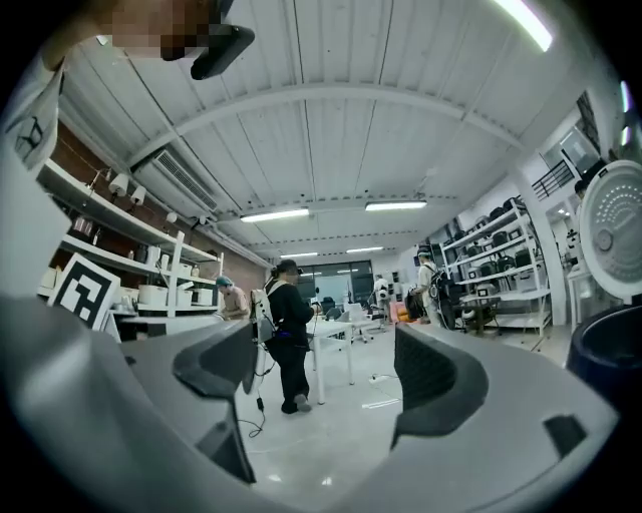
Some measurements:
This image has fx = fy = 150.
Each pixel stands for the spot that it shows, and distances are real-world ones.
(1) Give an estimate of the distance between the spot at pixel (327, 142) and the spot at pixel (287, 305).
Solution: 1.90 metres
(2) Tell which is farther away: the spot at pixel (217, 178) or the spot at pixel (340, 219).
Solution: the spot at pixel (340, 219)
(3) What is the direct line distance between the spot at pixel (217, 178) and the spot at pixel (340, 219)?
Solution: 2.65 metres
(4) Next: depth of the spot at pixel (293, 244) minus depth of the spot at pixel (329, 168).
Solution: 2.55 metres
